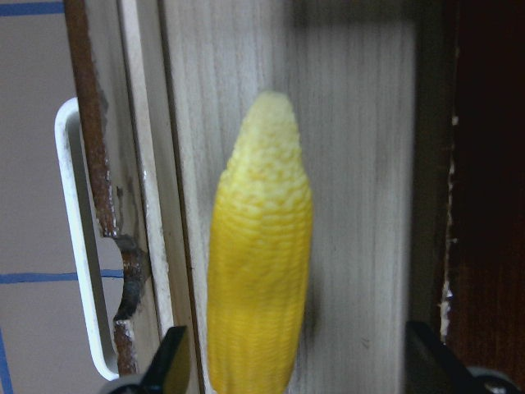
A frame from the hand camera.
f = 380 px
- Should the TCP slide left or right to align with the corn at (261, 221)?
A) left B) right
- A
